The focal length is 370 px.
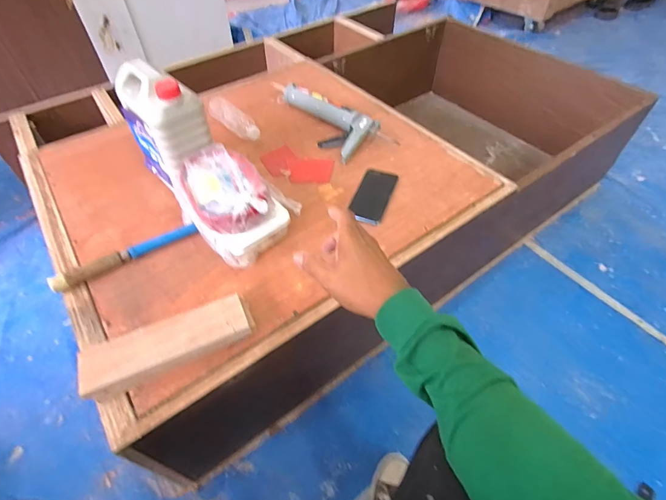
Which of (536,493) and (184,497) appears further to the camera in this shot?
(184,497)

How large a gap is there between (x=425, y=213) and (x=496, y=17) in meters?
1.934

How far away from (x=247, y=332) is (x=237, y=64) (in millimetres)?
1046

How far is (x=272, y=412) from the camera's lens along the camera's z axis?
0.821 metres

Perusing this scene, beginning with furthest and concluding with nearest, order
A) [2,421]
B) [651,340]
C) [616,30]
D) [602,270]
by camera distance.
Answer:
1. [616,30]
2. [602,270]
3. [651,340]
4. [2,421]

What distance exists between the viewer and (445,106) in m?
1.546

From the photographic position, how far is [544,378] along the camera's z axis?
0.898 meters

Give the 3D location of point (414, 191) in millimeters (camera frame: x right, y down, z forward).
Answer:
(172, -124, 799)

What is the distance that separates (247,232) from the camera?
2.116 feet

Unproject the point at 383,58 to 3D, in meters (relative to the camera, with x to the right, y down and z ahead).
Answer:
(0.187, -0.720, 1.391)

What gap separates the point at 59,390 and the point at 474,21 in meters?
2.506

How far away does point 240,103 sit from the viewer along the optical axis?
3.165 feet

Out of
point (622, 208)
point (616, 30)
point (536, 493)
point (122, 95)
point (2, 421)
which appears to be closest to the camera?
point (536, 493)

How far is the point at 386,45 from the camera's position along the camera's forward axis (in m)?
1.354

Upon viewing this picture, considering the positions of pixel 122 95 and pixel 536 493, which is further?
pixel 122 95

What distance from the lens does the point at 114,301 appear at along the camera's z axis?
627mm

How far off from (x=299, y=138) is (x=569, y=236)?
0.870m

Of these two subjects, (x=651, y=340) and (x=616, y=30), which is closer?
(x=651, y=340)

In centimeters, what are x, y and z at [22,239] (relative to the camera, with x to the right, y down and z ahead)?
(-94.7, -3.2, 110.9)

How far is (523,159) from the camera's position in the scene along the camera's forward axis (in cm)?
128.8

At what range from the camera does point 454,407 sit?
1.086 feet

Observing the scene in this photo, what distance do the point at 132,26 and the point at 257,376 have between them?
4.900 feet

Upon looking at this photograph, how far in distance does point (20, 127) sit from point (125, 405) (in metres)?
0.882
